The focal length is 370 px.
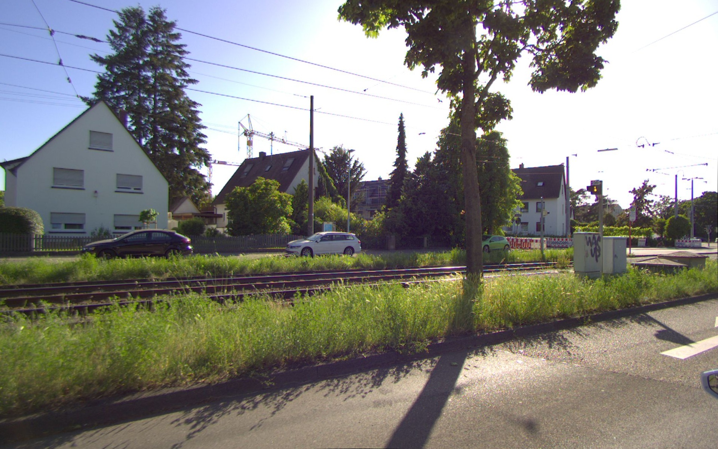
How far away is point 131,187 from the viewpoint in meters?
26.2

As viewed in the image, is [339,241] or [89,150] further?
[89,150]

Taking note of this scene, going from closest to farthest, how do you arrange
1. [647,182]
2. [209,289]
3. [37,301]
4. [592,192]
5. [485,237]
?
[37,301] < [209,289] < [592,192] < [485,237] < [647,182]

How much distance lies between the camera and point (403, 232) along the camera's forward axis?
102ft

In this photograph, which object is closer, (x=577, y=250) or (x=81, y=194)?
(x=577, y=250)

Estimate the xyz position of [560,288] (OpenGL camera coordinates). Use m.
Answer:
(3.54, -1.05, -6.56)

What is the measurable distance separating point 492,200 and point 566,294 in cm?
2928

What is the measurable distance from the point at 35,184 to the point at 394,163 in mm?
31636

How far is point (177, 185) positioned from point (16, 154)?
61.3 feet

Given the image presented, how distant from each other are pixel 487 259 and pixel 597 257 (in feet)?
26.6

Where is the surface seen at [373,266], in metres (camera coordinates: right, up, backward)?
(0.47, -1.52, -14.58)

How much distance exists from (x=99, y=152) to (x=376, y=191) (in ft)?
149

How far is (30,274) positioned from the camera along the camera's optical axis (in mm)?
9740

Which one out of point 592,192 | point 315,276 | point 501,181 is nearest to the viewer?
point 592,192

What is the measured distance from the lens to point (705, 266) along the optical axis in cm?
1091

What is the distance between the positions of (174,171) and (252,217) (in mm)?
23950

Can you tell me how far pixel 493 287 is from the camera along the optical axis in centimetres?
680

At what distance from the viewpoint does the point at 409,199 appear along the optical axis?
30.4 meters

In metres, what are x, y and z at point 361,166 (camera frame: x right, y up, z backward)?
(-0.09, 7.80, -49.40)

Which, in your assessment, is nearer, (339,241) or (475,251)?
(475,251)

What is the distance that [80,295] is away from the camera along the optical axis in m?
8.11

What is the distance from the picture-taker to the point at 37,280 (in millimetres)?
9439

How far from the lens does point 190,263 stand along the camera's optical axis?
463 inches
